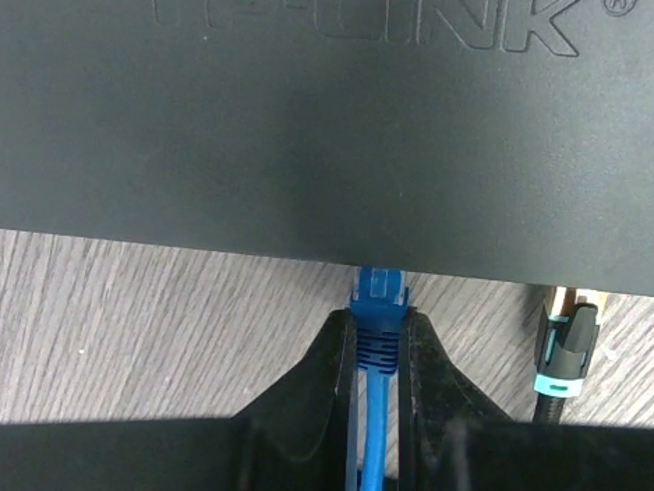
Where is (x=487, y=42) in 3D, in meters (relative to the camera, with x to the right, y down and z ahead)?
(0.027, -0.034, 0.099)

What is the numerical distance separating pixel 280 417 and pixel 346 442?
0.024 meters

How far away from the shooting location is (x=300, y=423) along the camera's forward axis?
7.9 cm

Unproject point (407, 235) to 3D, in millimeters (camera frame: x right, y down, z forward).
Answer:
(16, -2, 117)

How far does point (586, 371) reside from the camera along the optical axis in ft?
0.452

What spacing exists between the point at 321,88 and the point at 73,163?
5.3 cm

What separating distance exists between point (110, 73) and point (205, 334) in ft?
0.259

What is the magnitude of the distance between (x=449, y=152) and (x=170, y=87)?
5.2 centimetres

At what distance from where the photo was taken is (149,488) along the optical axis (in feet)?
0.106

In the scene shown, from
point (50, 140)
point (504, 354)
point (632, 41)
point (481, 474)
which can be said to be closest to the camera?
point (481, 474)

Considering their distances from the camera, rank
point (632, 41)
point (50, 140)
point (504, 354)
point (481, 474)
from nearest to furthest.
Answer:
point (481, 474) < point (632, 41) < point (50, 140) < point (504, 354)

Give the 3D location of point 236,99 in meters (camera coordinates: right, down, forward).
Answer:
(-0.016, -0.026, 0.112)

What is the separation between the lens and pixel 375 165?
11.2 centimetres

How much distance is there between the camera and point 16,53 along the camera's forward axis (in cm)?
11.6

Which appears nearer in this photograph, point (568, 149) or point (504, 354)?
point (568, 149)

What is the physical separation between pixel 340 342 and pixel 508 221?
0.040 meters

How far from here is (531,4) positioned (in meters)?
0.096

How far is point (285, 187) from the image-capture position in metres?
0.117

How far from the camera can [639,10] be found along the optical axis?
0.093 m

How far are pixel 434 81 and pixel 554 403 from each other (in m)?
0.086

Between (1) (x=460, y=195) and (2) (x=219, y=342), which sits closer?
(1) (x=460, y=195)

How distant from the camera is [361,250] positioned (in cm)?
12.1

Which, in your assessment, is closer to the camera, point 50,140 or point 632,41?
point 632,41
